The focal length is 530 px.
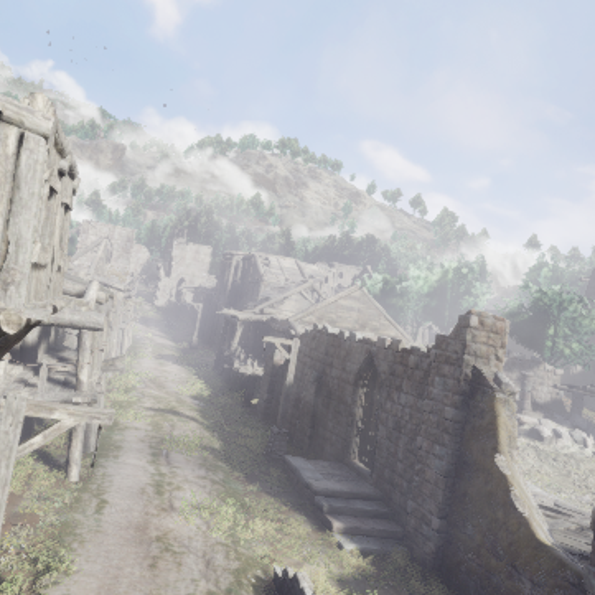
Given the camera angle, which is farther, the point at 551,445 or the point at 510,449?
the point at 551,445

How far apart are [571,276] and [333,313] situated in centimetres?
4978

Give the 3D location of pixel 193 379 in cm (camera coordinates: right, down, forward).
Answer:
(-717, 546, 3538)

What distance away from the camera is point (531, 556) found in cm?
1260

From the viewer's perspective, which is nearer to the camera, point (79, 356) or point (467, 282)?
point (79, 356)

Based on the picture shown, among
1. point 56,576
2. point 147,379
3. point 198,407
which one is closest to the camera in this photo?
point 56,576

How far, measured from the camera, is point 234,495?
16723 millimetres

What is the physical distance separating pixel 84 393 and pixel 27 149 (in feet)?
33.4

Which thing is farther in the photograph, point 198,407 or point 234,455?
point 198,407

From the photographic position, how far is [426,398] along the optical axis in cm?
1675

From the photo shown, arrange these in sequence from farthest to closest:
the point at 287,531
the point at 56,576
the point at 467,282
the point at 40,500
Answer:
the point at 467,282, the point at 287,531, the point at 40,500, the point at 56,576

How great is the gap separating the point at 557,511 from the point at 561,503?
75cm

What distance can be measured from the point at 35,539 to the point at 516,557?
35.3ft

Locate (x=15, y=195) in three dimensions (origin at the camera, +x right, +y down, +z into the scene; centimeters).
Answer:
(-383, -138, 659)

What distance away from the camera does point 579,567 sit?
465 inches

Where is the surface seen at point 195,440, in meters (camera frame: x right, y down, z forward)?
(-3.89, 5.23, 19.60)

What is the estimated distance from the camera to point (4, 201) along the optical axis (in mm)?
6596

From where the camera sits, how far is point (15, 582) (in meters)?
9.70

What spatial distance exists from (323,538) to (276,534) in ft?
4.87

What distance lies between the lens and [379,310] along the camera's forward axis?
35.9 meters

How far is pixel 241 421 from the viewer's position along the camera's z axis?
26.6m

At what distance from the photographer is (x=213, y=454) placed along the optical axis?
65.4 feet

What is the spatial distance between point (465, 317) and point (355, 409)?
276 inches
